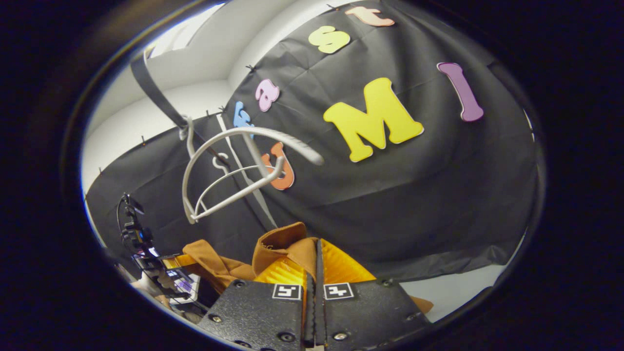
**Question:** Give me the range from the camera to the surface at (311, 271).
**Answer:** Roughly 8.3 centimetres

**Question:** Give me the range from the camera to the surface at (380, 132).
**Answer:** Roughly 53.8 centimetres

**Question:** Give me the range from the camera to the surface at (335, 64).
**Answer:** Roughly 51.4 centimetres

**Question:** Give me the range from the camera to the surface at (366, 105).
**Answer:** Roughly 52.2 centimetres

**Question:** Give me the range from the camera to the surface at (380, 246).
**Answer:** Roughly 76.0 centimetres

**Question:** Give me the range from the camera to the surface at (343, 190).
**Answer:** Roughly 74.4 centimetres

